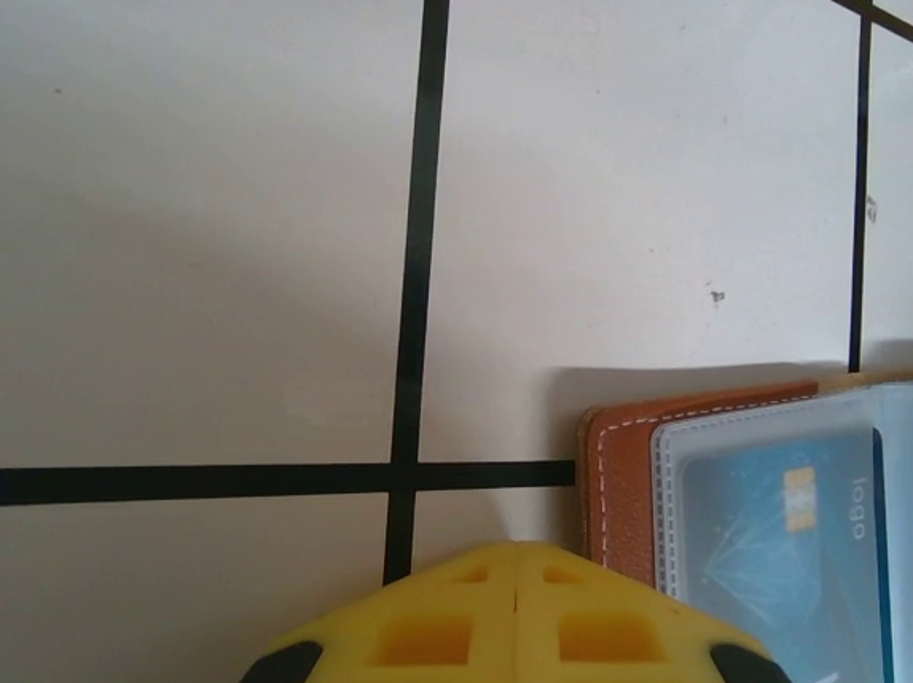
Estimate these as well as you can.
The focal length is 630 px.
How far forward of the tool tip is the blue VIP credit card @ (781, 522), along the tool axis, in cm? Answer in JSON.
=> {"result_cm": 1.3}
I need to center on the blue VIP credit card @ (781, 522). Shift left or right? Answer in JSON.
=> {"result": "right"}
